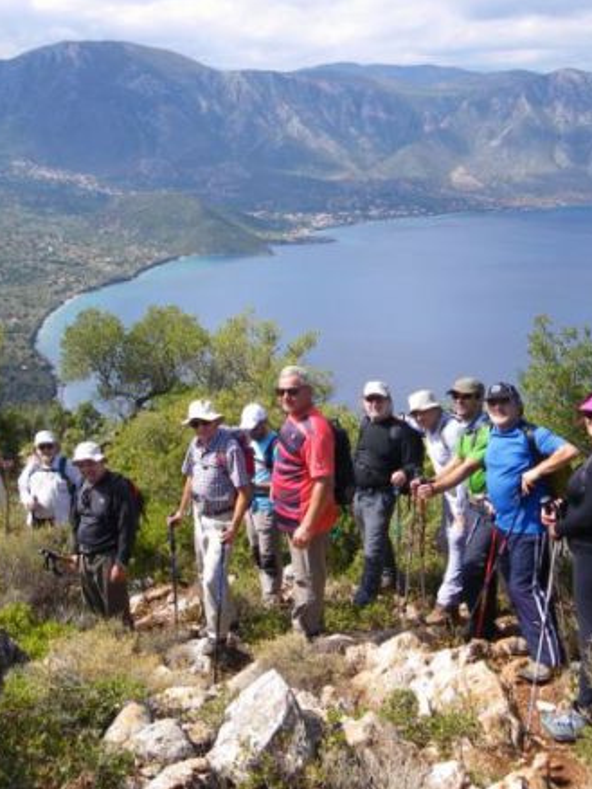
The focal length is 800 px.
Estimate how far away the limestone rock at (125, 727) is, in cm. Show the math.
Edge pixels: (104, 742), (147, 706)
Physical span ≈ 29.8 cm
Apparent span = √((147 − 104)² + (742 − 706)²) = 56 px
Distance = focal length × physical span ÷ apparent span = 800 × 29.8 ÷ 56 = 425.7 cm
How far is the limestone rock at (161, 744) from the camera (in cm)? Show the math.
Edge pixels: (134, 757), (186, 731)
Physical span ≈ 29.1 cm
Apparent span = √((186 − 134)² + (757 − 731)²) = 58 px
Distance = focal length × physical span ÷ apparent span = 800 × 29.1 ÷ 58 = 401.4 cm
